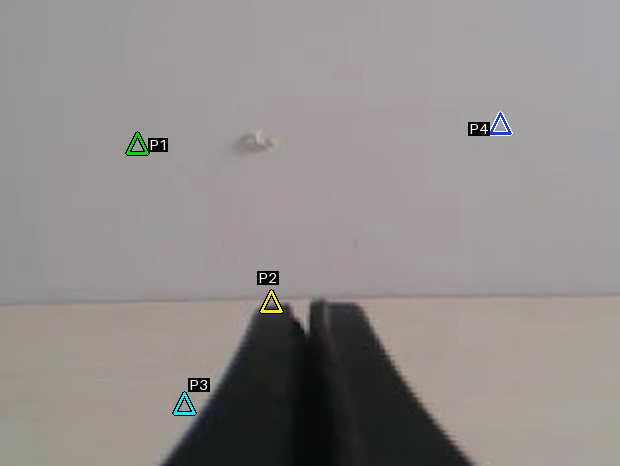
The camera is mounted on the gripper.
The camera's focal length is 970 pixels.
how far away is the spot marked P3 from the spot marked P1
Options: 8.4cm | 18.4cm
18.4cm
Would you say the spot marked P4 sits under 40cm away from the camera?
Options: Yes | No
No
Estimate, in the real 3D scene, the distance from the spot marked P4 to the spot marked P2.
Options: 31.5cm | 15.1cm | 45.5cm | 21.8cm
21.8cm
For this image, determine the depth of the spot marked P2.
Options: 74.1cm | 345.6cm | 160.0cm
74.1cm
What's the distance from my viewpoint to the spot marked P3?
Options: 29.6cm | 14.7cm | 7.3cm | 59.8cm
59.8cm
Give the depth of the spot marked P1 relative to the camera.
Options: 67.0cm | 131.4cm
67.0cm
